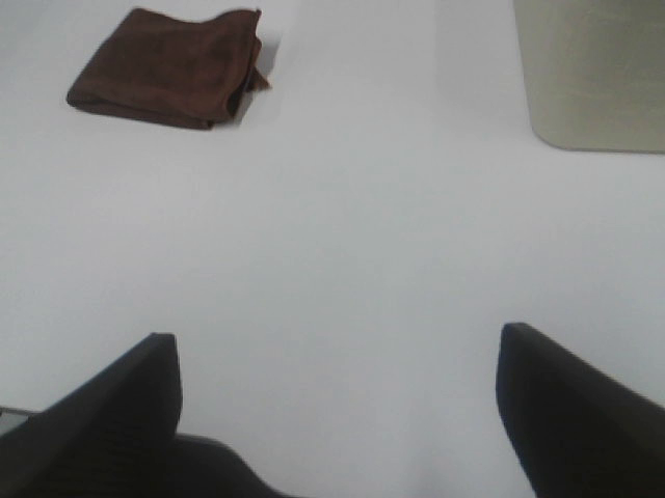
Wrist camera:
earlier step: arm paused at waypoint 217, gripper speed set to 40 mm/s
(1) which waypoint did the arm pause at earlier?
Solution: waypoint 217
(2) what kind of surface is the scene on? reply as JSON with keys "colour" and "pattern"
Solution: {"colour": "white", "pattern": "plain"}
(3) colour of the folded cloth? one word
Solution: Brown
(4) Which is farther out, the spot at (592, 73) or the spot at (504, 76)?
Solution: spot at (504, 76)
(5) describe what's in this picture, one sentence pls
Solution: A folded brown cloth lies at the upper left of a plain white surface, with part of a flat greenish-beige object at the upper right and dark gripper fingers at the bottom corners.
